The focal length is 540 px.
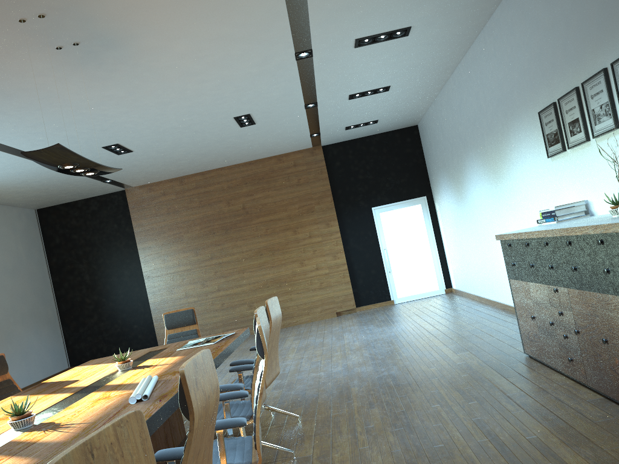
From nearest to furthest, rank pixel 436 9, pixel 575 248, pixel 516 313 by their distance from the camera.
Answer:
pixel 575 248, pixel 516 313, pixel 436 9

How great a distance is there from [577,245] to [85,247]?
10.7 m

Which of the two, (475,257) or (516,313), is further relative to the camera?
(475,257)

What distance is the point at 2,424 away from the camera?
328 cm

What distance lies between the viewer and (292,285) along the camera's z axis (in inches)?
459

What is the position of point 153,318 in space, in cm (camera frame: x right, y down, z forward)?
(-344, 137, 1179)

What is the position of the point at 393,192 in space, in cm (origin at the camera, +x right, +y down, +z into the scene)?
(183, -140, 1165)

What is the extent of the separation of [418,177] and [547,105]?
630 centimetres

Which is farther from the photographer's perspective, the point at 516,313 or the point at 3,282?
the point at 3,282

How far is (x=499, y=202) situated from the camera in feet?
24.2

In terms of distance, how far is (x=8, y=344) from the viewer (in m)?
10.0

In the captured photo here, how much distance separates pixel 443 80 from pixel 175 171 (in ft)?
18.6

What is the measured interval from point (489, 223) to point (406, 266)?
12.4 feet

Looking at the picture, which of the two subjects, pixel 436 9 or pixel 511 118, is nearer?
pixel 436 9

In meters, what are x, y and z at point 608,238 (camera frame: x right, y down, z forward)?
(1.82, -0.11, 3.26)

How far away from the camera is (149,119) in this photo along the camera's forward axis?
291 inches

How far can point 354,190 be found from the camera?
1168cm

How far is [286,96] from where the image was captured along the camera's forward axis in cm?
766

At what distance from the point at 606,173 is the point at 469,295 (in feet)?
19.1

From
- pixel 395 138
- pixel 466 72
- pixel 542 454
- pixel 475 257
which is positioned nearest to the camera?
pixel 542 454

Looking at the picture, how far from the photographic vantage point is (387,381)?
5.45m

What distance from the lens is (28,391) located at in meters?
4.49

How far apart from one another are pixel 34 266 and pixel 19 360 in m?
2.18
